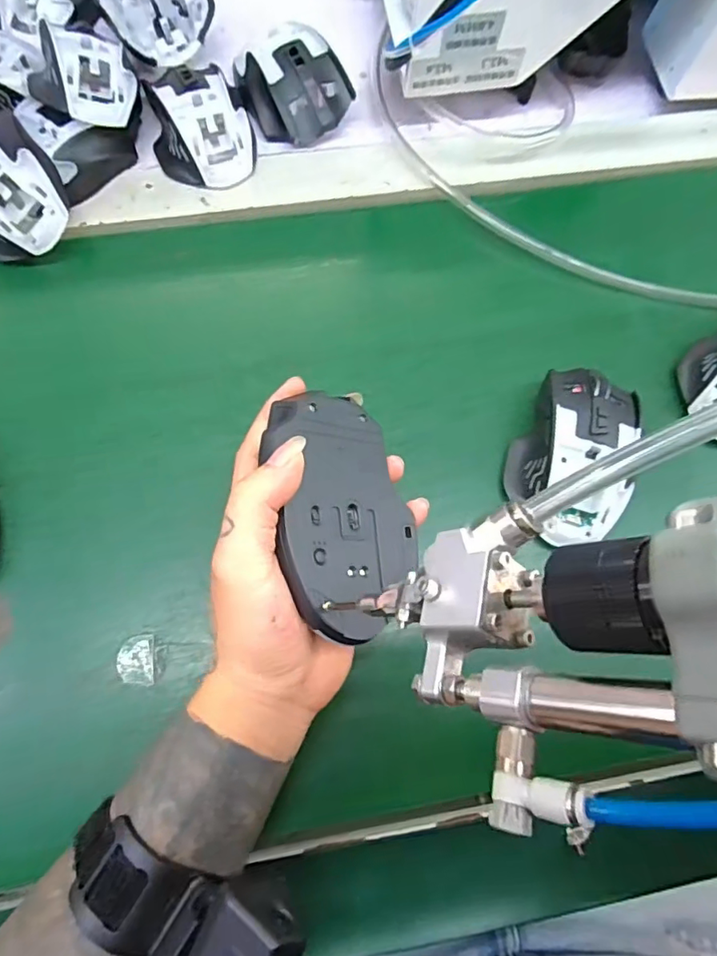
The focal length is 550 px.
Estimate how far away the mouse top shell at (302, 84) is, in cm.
41.8
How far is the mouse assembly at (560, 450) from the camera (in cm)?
34.1
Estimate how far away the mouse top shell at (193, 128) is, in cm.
40.3
